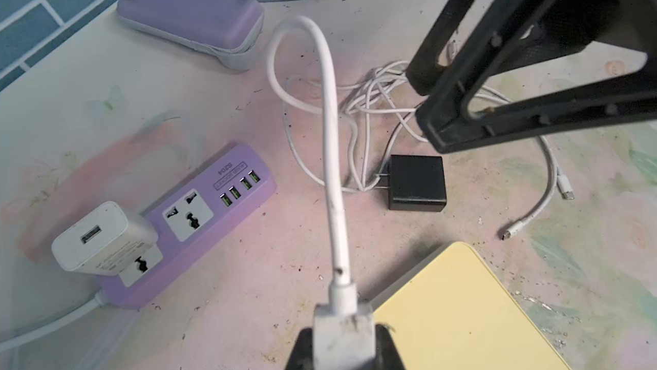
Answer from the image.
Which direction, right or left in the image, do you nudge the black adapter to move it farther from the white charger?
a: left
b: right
b
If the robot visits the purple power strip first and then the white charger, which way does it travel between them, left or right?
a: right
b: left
b
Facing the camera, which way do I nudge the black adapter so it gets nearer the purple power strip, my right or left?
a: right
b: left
a
